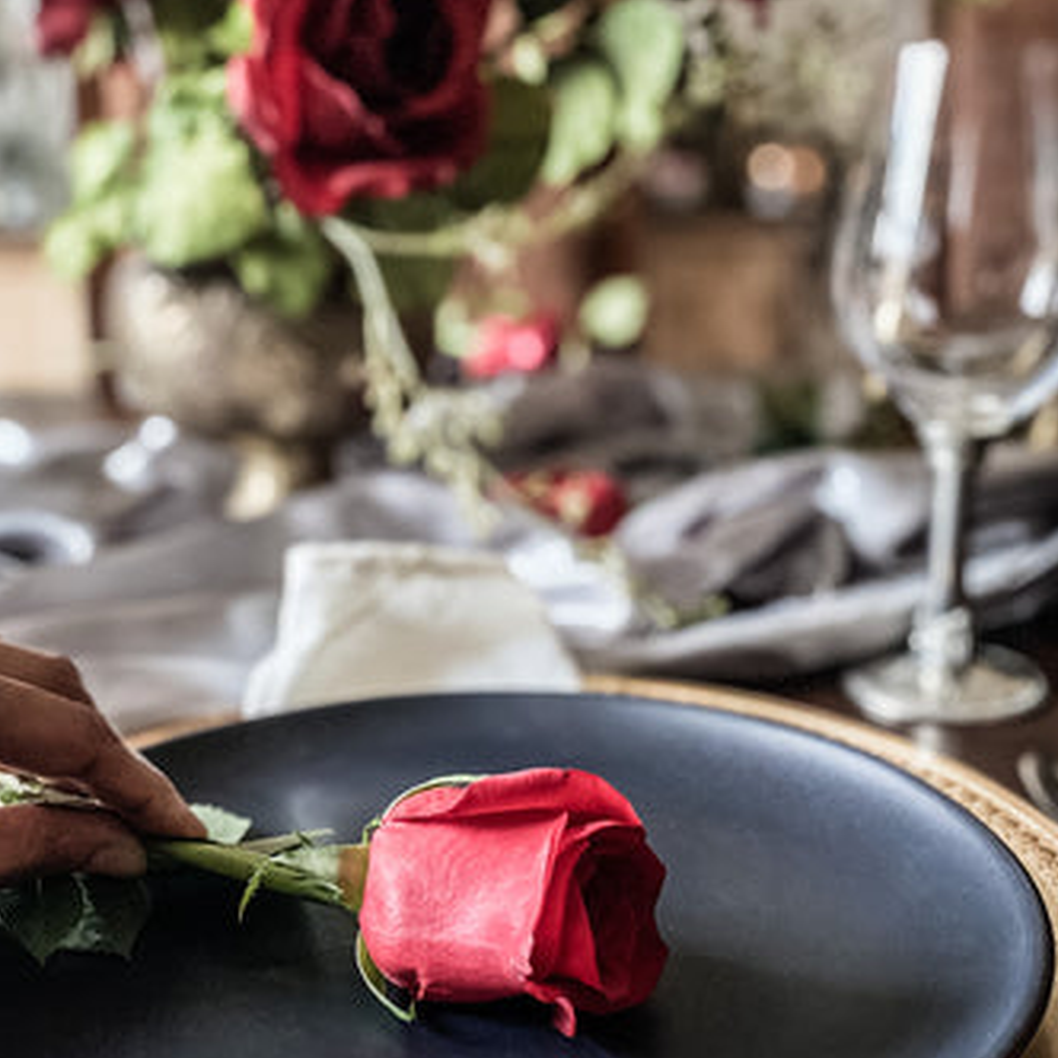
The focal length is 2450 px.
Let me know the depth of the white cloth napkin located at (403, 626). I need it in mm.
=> Approximately 790 mm.
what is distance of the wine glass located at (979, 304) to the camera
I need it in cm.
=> Depth: 85.7 cm.
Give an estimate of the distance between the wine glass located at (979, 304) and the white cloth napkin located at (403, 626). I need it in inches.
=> ~9.4 in
